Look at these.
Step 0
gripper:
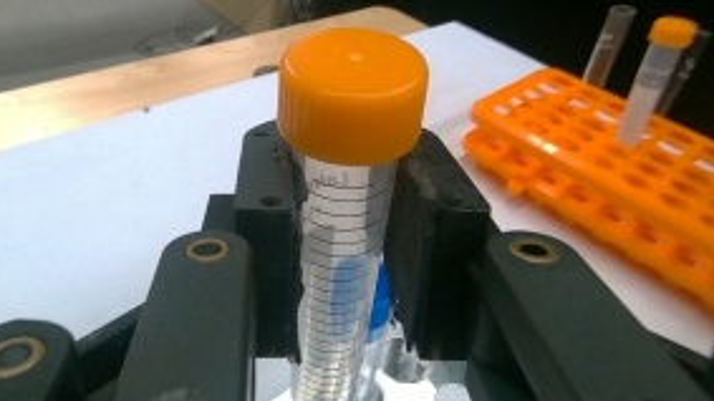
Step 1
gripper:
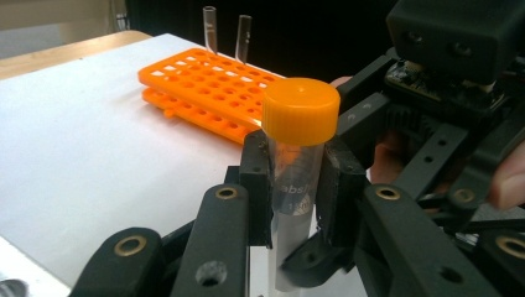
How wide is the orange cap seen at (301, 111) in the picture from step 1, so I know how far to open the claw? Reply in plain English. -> That'd be about 2.2 cm.
